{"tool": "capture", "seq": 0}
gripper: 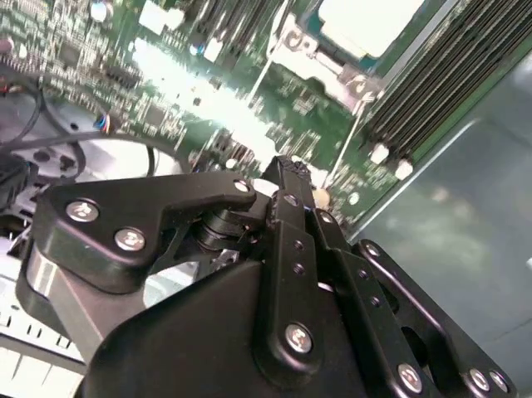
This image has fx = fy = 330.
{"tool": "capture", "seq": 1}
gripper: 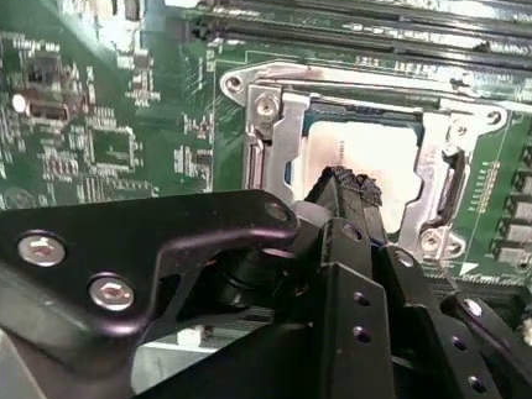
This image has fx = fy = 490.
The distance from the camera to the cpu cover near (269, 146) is 18.0 cm.
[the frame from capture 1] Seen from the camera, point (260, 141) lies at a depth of 18.0 cm.
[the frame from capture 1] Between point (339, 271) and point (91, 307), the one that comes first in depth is point (91, 307).
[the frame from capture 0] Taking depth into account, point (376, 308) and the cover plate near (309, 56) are 14.7 cm apart.
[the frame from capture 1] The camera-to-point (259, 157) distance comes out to 18.2 cm.
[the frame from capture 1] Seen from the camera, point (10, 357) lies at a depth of 6.8 cm.
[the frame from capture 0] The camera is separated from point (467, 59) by 18.3 cm.
